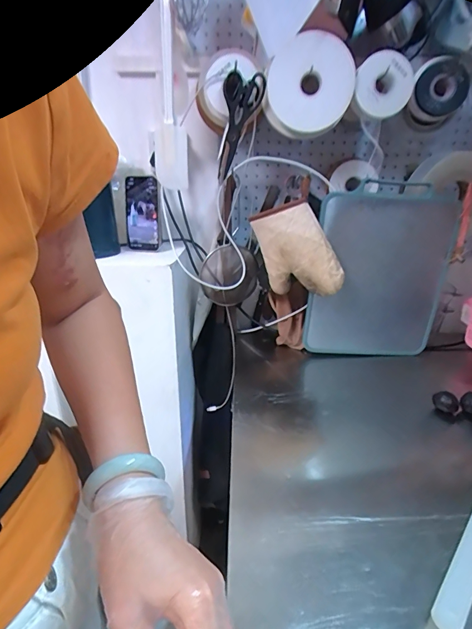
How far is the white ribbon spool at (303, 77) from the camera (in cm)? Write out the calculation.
Edges: (308, 29), (307, 139)
Physical size across the view ≈ 20.7 cm
Apparent size = √((308 − 307)² + (139 − 29)²) = 110 px
Focal length ≈ 380 px
Distance = focal length × physical size / apparent size = 380 × 20.7 / 110 = 71.5 cm
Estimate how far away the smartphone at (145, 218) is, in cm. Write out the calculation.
Edges: (140, 176), (144, 250)
Physical size across the view ≈ 16.5 cm
Apparent size = √((144 − 140)² + (250 − 176)²) = 74 px
Distance = focal length × physical size / apparent size = 380 × 16.5 / 74 = 84.7 cm
